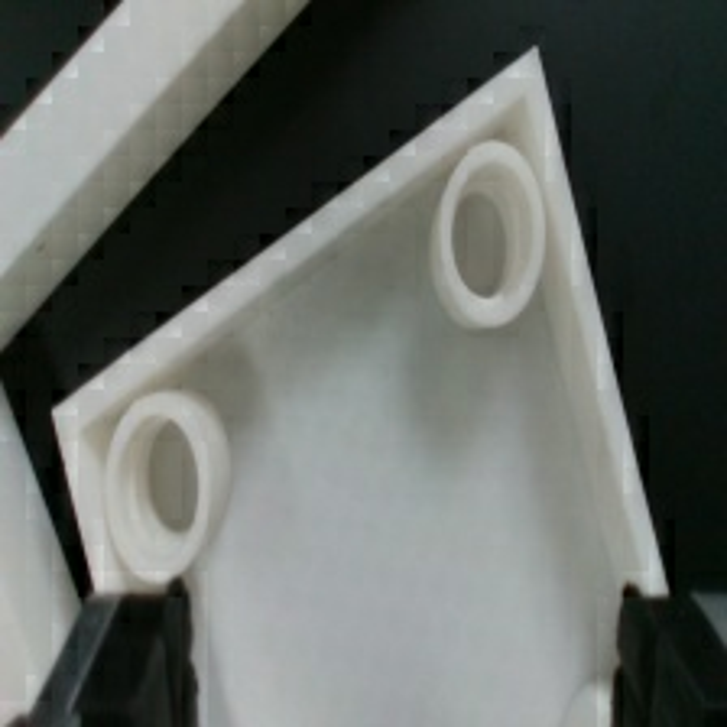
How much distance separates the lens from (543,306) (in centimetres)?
18.8

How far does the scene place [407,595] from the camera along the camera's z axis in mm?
188

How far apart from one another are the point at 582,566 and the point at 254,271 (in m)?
0.131

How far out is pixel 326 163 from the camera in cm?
19.1

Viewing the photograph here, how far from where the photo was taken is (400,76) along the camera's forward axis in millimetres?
191

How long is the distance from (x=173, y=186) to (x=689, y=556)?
206mm

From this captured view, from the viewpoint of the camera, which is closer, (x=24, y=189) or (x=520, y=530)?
(x=24, y=189)

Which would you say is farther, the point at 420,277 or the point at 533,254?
the point at 420,277

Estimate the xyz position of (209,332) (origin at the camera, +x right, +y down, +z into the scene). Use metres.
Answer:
(-0.051, -0.005, 0.165)

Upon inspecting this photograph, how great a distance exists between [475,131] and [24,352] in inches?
6.62

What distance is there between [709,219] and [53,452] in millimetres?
248

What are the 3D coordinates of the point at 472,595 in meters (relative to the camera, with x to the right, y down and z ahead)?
(0.038, 0.049, 0.188)

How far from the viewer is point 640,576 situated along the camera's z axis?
0.539ft

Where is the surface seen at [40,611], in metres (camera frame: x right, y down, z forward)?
(-0.110, 0.048, 0.172)

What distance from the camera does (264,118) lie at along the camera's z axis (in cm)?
19.1

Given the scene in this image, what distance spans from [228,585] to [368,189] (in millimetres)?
96

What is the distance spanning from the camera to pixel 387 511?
18.8 cm

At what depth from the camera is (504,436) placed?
0.188 meters

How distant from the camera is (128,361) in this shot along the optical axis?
164 mm

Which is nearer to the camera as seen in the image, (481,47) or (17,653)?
(17,653)

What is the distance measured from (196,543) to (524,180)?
122 millimetres
